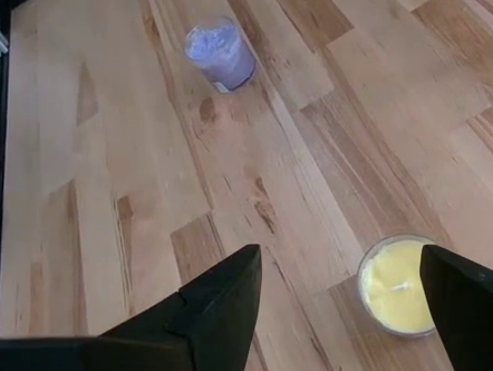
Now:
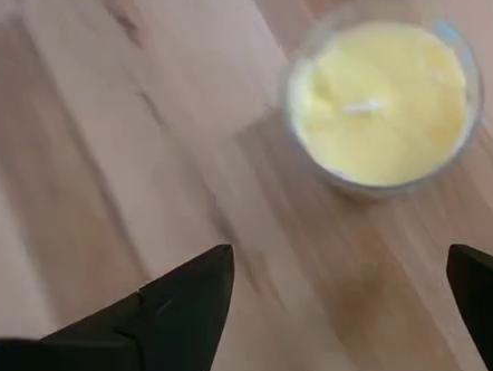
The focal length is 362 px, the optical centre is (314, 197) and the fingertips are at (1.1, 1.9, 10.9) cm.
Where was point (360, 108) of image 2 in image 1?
[399, 287]
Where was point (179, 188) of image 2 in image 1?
[292, 320]
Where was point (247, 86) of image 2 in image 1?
[335, 261]
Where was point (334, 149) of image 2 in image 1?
[385, 309]
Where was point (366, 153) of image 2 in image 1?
[403, 313]
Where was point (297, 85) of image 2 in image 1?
[364, 272]
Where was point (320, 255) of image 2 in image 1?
out of view
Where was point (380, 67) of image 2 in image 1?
[409, 264]
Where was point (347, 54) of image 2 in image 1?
[391, 255]
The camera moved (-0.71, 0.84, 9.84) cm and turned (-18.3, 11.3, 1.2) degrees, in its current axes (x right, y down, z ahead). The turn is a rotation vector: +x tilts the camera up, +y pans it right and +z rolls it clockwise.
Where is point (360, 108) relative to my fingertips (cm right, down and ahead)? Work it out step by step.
Same point in image 1: (399, 287)
Lens distortion: small
Without the rotation = (399, 287) rotated by (18.3, -11.3, -1.2) degrees = (325, 167)
Parallax in y = 167 - 108 = 59 px
Pixels from centre = 167 - 197 = -30 px
Depth = (focal length * move down - pixels from centre * move ahead) / parallax = (362 * 0.84 - (-30) * 9.84) / 59 = (304.08 - (-295.2)) / 59 = 599.28 / 59 = 10.2 cm
Right of the camera = (x - centre x) * depth / focal length = (360 - 314) * 10.2 / 362 = 1.3 cm
Down from the camera = (y - centre y) * depth / focal length = (108 - 197) * 10.2 / 362 = -2.5 cm
Offset = (right, down, depth) - fingertips = (1.3, -2.5, 10.2) - (1.1, 1.9, 10.9) = (0.2, -4.4, -0.7) cm
Would closing now pinch that exact spot? no
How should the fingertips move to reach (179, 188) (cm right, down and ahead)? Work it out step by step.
Same point in image 1: (292, 320)
Lens distortion: small
Without the rotation = (292, 320) rotated by (18.3, -11.3, -1.2) degrees = (223, 203)
Parallax in x = 223 - 179 = 44 px
Pixels from centre = 223 - 314 = -91 px
Depth = (focal length * move right - pixels from centre * move ahead) / parallax = (362 * (-0.71) - (-91) * 9.84) / 44 = (-257.02 - (-895.44)) / 44 = 638.42 / 44 = 14.5 cm
Right of the camera = (x - centre x) * depth / focal length = (179 - 314) * 14.5 / 362 = -5.4 cm
Down from the camera = (y - centre y) * depth / focal length = (188 - 197) * 14.5 / 362 = -0.4 cm
Offset = (right, down, depth) - fingertips = (-5.4, -0.4, 14.5) - (1.1, 1.9, 10.9) = (-6.5, -2.3, 3.6) cm
Would closing now pinch that exact spot? no
